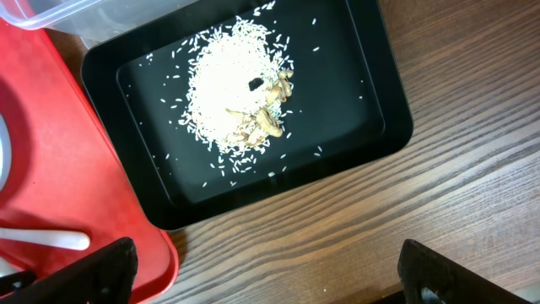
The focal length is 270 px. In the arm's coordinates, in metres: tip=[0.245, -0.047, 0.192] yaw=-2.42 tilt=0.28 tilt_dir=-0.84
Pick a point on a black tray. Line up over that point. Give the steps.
Black tray: at (359, 127)
Spot straight below the gripper: (268, 157)
Gap right in the picture ≈ 0.094 m
Gap up in the picture ≈ 0.032 m
Picture right, in the arm's axes = (cos(yaw), sin(yaw)) = (cos(-2.42), sin(-2.42)) = (-0.751, -0.661)
Picture up, in the arm's axes = (-sin(yaw), cos(yaw)) = (0.661, -0.751)
Move = gap right × picture right + gap up × picture up = 0.094 × (-0.751, -0.661) + 0.032 × (0.661, -0.751) = (-0.049, -0.086) m
New position = tip + move = (0.245, -0.047) + (-0.049, -0.086) = (0.196, -0.133) m
Length of the move = √((-0.049)² + (-0.086)²) = 0.099 m
Lined up before moving (within 0.02 m)? 0.099 ≥ 0.02, so no
